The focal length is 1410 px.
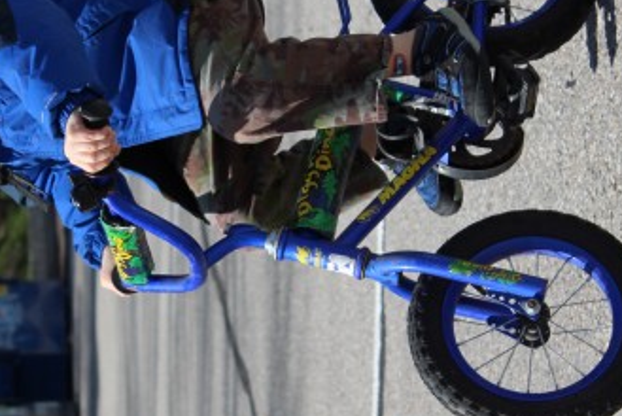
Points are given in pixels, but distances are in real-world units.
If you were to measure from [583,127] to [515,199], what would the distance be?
19.2 inches

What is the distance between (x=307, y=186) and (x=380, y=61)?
457mm

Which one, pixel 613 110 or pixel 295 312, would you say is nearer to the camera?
pixel 613 110

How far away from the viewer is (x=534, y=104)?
425cm

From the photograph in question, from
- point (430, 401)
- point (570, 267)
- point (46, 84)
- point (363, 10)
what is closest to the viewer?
point (46, 84)

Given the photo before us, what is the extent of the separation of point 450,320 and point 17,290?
1198 centimetres

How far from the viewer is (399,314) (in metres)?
5.90

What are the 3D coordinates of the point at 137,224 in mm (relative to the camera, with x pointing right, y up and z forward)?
(-499, -46, 4035)

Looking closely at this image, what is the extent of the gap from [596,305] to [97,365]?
9.23 metres

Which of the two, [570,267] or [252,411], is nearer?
[570,267]

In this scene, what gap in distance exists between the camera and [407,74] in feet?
13.7

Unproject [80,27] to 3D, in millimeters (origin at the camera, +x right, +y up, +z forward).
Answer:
(-654, 513, 3987)

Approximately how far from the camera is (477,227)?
162 inches

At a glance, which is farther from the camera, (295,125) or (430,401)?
(430,401)

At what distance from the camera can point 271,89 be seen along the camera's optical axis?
4014mm

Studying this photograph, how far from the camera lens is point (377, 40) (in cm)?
412

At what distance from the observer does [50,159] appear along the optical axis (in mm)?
4278

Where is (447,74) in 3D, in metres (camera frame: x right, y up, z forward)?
(0.39, 0.38, 4.13)

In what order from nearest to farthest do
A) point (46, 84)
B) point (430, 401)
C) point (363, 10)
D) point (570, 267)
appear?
point (46, 84)
point (570, 267)
point (430, 401)
point (363, 10)

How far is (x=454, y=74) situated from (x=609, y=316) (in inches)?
34.4

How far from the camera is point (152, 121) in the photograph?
13.2ft

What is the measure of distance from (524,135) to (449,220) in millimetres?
975

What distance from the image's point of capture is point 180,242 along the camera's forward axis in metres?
3.90
